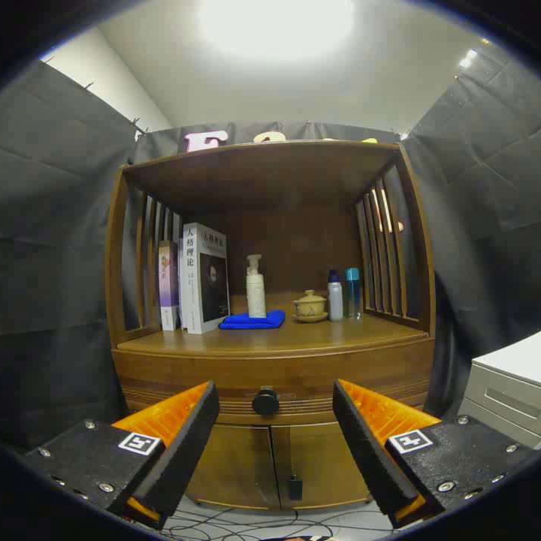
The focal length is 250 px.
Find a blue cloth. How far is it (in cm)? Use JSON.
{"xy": [238, 321], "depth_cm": 53.9}
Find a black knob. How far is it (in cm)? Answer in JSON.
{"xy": [264, 400], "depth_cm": 28.5}
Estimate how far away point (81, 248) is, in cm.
78.7
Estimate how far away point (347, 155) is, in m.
0.390
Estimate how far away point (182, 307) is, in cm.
52.0
